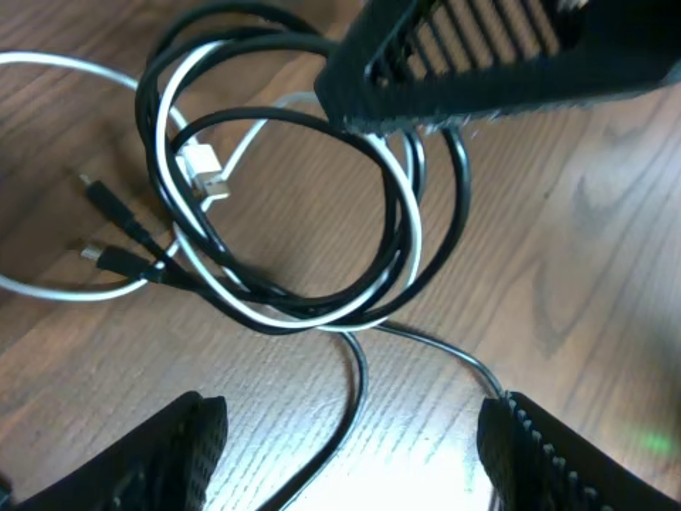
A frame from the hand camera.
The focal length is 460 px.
Does the camera see pixel (380, 75) at a greater distance than pixel (31, 29)?
No

distance from camera to pixel (53, 456) (mm)?
185 millimetres

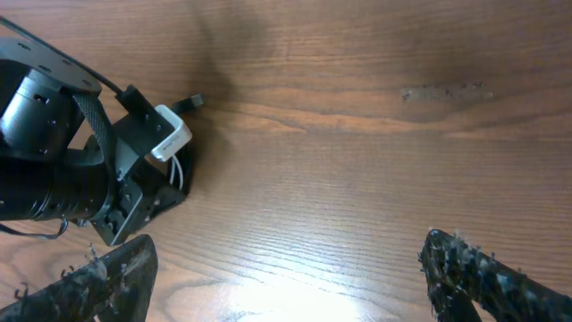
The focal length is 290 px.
Does the camera see pixel (160, 101) at a greater distance than pixel (362, 204)?
Yes

distance from camera to pixel (63, 31) (mm)?
472 millimetres

